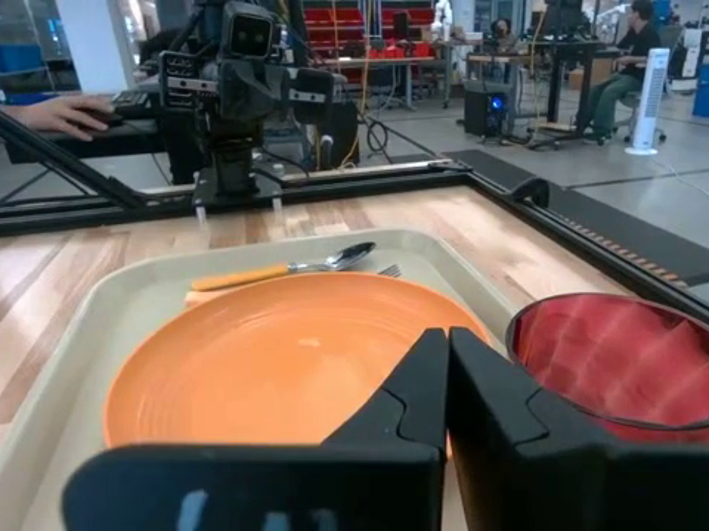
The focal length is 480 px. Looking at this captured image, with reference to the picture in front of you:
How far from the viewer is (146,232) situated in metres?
0.683

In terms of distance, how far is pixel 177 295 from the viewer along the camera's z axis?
20.12 inches

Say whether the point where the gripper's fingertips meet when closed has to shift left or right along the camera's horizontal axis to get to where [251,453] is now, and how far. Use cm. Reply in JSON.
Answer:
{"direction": "left", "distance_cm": 2.9}

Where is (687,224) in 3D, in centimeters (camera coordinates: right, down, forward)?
(204.4, -25.1, 276.6)

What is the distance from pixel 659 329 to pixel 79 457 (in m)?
0.341

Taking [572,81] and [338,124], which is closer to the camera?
[338,124]

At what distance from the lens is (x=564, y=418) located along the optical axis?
0.207 feet

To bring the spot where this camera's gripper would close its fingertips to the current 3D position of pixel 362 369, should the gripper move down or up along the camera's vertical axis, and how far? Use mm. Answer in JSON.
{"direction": "down", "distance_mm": 59}

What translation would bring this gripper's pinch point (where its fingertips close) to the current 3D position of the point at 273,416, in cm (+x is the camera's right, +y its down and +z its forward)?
(-7.4, 8.0, 21.5)

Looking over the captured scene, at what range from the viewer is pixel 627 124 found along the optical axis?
194.96 inches

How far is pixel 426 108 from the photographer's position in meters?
6.076

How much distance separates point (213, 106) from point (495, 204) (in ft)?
1.296

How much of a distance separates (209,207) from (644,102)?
4.707m

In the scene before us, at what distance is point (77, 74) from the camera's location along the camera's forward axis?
475.0 cm

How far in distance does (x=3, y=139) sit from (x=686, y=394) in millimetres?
770

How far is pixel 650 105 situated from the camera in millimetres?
4157

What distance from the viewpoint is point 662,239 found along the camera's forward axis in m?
2.587

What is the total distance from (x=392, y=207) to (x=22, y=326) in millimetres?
452

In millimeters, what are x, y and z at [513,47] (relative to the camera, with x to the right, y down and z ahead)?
(1567, -2152, 4629)

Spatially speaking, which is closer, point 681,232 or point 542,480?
point 542,480

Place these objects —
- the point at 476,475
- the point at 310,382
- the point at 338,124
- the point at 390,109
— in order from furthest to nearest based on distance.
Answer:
the point at 390,109 → the point at 338,124 → the point at 310,382 → the point at 476,475

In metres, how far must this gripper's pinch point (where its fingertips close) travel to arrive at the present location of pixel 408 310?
0.309

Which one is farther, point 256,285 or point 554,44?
point 554,44

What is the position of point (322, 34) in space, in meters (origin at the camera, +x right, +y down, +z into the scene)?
(-0.328, -2.465, 5.207)

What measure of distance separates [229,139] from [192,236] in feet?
0.488

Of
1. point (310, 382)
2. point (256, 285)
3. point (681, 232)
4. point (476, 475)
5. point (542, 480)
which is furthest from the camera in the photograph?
point (681, 232)

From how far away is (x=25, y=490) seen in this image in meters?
0.292
